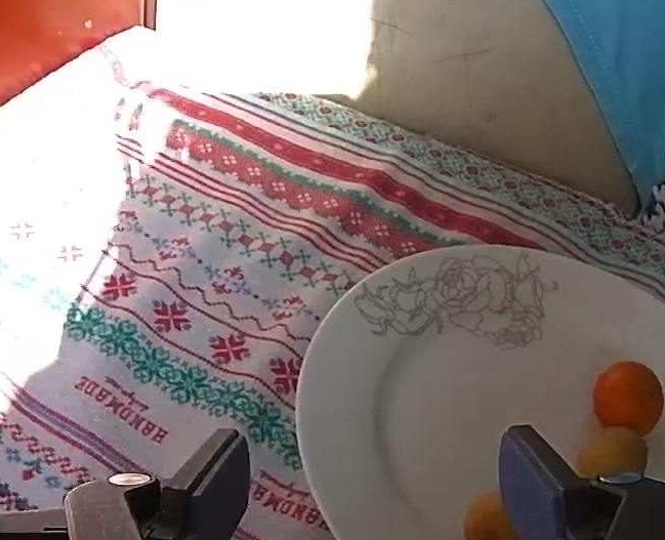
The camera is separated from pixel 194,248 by 33.3 centimeters.
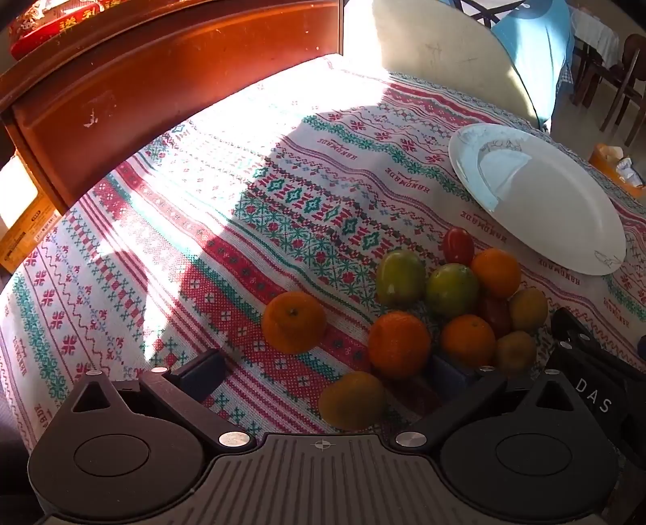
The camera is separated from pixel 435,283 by 15.3 centimeters.
